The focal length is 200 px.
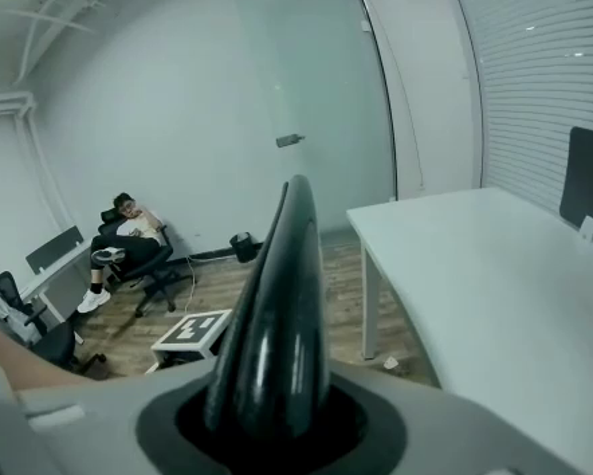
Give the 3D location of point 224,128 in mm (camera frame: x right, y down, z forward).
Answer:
(-598, -955, 1578)

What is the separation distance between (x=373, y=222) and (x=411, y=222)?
10.0cm

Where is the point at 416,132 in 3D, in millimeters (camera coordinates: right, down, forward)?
(1123, -984, 1669)

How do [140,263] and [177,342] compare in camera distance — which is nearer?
[177,342]

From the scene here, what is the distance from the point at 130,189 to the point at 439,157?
3234 millimetres

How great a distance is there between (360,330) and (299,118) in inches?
60.57

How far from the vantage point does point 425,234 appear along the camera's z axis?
1.468ft

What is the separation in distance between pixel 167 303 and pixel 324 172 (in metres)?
1.86

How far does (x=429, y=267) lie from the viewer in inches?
13.68

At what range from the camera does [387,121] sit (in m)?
1.42

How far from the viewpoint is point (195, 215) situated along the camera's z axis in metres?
1.98

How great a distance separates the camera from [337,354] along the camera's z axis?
969 millimetres

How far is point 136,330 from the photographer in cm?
134.1

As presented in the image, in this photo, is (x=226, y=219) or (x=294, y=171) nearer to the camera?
(x=294, y=171)

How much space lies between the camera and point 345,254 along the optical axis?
5.896 feet

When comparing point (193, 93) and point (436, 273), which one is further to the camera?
point (193, 93)

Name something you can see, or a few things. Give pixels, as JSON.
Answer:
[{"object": "glossy backrest", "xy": [281, 298]}]

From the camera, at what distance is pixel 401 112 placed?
1.60 m
